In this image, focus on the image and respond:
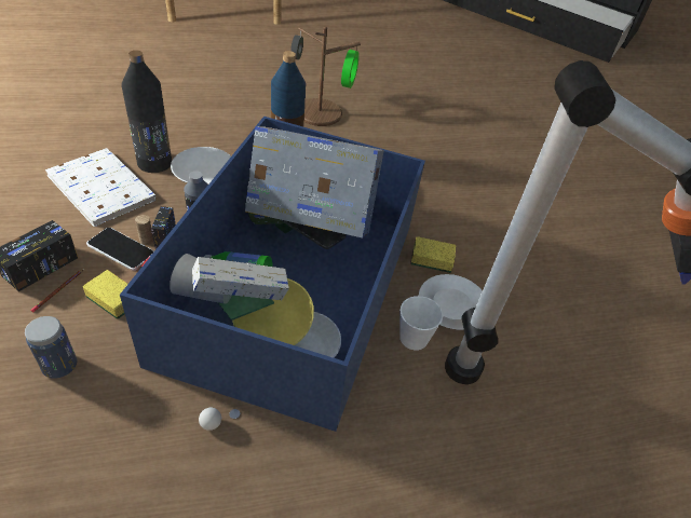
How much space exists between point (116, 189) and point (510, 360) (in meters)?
1.028

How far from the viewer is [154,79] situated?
4.609 feet

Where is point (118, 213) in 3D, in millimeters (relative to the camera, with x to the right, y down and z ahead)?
(-544, -110, 1426)

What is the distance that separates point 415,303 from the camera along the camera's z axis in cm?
123.2

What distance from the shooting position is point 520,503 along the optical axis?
1024 millimetres

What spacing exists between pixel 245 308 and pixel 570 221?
3.146ft

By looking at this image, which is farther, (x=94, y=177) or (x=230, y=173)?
(x=94, y=177)

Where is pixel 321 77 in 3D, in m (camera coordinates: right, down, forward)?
(-0.072, -0.540, 1.731)

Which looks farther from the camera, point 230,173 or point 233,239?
point 233,239

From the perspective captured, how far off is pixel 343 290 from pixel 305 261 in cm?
12.5

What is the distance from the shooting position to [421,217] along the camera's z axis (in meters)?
1.534

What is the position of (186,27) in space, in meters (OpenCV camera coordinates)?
(-0.573, -0.834, 2.128)

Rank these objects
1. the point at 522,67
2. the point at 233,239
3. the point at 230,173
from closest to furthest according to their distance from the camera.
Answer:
the point at 230,173
the point at 233,239
the point at 522,67

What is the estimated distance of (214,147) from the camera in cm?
165.6

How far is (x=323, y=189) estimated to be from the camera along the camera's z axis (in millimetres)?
1247

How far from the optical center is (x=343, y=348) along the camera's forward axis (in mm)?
1219

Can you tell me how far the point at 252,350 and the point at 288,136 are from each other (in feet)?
1.607

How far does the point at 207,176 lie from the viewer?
155.9 cm

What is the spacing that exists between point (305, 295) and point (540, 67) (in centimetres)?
155.6

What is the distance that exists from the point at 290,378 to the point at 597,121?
631mm

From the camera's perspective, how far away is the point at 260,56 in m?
2.039

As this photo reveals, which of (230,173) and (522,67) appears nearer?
(230,173)

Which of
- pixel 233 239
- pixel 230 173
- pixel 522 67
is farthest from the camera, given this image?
pixel 522 67
